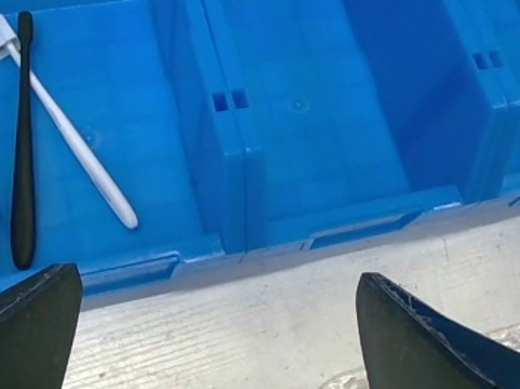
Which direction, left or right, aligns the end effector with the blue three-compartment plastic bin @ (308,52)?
Right

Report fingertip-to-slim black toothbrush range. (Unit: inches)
10.3in

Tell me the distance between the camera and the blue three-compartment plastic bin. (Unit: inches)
17.5in

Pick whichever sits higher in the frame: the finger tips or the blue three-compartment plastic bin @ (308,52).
The blue three-compartment plastic bin @ (308,52)

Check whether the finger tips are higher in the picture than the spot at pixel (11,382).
Yes

